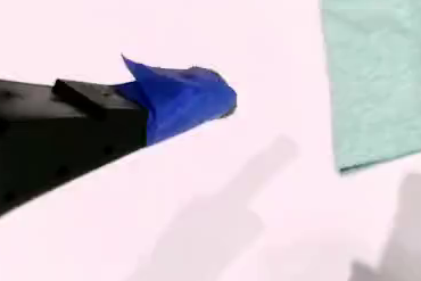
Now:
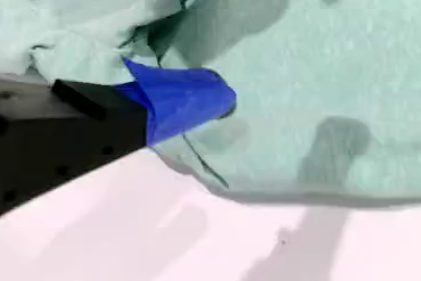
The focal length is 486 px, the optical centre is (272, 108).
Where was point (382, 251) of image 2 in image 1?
out of view
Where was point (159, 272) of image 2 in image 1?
out of view
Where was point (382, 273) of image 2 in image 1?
out of view
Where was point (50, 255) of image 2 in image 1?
out of view
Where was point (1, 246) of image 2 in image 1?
[372, 252]
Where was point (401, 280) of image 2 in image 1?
out of view
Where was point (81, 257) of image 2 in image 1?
out of view
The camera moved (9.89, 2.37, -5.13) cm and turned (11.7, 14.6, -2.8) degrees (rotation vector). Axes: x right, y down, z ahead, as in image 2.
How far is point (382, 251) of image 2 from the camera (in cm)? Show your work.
Same point in image 1: out of view, so can't triangulate
Depth by eye ≈ 14.9 cm
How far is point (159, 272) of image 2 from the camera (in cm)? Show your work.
Same point in image 1: out of view, so can't triangulate
Depth by eye ≈ 17.4 cm
